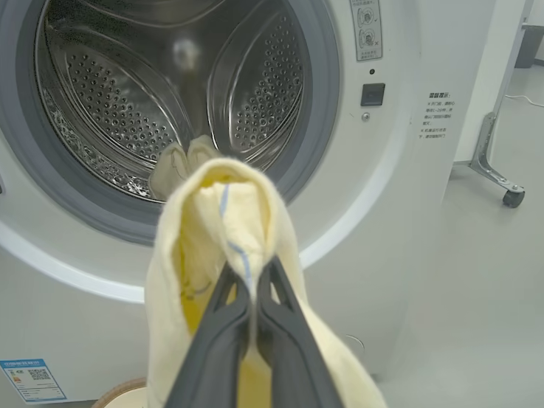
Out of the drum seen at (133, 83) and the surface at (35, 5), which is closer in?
surface at (35, 5)
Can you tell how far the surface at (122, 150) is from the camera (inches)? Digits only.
18.3
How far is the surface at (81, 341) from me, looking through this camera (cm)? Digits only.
47.4
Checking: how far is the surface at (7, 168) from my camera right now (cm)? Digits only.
34.7
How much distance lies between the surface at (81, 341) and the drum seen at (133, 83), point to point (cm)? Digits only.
35.1
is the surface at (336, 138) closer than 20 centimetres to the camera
Nope
